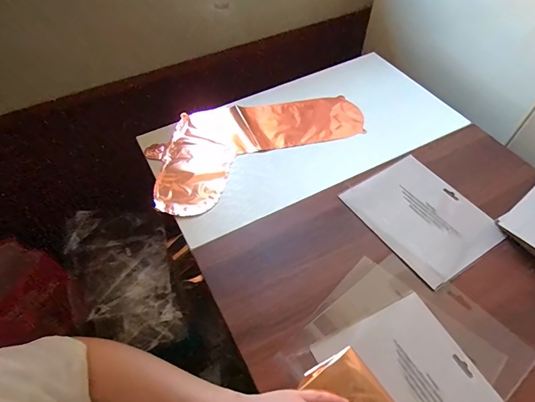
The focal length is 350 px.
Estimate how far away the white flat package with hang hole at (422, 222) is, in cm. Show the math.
Edges: (378, 172), (472, 263)
Physical size: about 20.2 cm
Size in pixels = sqrt((472 - 378)^2 + (263 - 172)^2) = 131 px
Depth = focal length * physical size / size in pixels = 350 * 20.2 / 131 = 54.0 cm
